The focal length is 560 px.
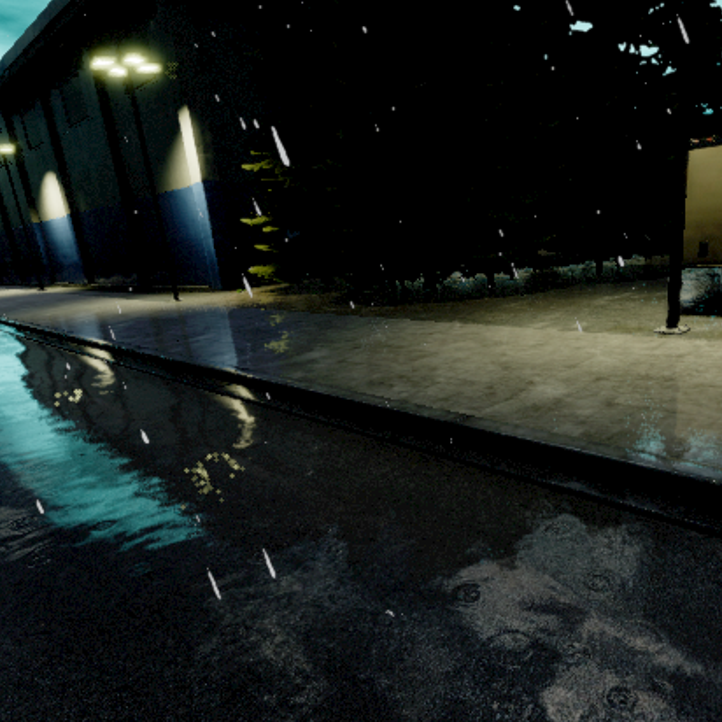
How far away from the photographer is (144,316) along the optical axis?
21167 millimetres

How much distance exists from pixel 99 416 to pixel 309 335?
5.23m

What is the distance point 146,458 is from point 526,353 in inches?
247

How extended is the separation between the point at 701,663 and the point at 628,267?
859 inches

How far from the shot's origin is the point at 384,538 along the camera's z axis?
16.0ft

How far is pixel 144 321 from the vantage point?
1968cm

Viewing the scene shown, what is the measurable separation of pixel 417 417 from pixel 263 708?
4318 mm

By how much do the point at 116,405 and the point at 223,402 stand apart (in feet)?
6.83

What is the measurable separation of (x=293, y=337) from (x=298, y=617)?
10098 millimetres

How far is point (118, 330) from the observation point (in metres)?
18.2

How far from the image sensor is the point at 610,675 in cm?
305

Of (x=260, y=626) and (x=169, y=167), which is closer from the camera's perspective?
(x=260, y=626)

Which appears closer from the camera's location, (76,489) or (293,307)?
(76,489)

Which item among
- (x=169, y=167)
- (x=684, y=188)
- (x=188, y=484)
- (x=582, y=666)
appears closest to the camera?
(x=582, y=666)

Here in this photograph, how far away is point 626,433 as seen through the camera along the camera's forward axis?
18.9ft

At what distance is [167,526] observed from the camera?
18.5 ft

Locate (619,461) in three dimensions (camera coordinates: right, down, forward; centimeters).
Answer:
(249, 98, 512)

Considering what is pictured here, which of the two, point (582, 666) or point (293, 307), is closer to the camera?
point (582, 666)

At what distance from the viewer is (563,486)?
5.22m

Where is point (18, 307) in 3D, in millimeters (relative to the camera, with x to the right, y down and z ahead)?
(-17114, -2507, 30379)

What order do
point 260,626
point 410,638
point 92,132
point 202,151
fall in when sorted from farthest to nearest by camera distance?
point 92,132 → point 202,151 → point 260,626 → point 410,638

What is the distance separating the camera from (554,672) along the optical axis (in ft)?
10.3

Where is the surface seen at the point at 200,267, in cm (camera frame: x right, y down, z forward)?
(-844, -485, 3146)
